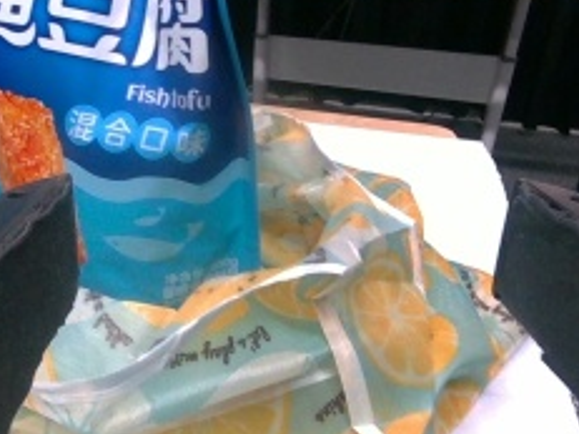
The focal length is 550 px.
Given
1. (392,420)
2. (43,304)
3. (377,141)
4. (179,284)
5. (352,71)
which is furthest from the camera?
(352,71)

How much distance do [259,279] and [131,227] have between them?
0.081 m

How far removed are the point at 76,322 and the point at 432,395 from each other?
120 mm

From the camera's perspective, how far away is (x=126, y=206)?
0.211 m

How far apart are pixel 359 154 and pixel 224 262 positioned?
0.723 feet

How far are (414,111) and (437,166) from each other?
1.857 metres

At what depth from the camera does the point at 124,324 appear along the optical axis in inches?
6.31

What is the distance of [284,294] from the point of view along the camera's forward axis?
6.28 inches

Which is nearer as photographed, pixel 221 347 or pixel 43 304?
pixel 43 304

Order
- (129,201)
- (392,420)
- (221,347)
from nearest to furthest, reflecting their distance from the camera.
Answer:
(221,347) < (392,420) < (129,201)

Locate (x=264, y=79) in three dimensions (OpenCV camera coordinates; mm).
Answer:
(-86, -462, 1799)

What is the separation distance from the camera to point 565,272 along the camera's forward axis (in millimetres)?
84

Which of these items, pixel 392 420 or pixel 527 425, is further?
pixel 527 425

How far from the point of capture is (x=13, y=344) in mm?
72

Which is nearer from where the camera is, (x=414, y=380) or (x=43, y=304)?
(x=43, y=304)

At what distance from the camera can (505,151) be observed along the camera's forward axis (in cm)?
200.7

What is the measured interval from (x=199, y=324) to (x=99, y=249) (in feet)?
0.305

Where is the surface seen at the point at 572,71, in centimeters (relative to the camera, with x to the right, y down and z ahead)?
(101.5, -52.9, 204.6)

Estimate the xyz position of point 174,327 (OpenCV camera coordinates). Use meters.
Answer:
(-0.033, 0.031, 0.155)

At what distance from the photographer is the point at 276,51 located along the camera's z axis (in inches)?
70.38

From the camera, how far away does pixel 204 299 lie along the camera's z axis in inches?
6.14

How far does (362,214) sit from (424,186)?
20.1cm

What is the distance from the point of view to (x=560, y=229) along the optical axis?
0.276ft
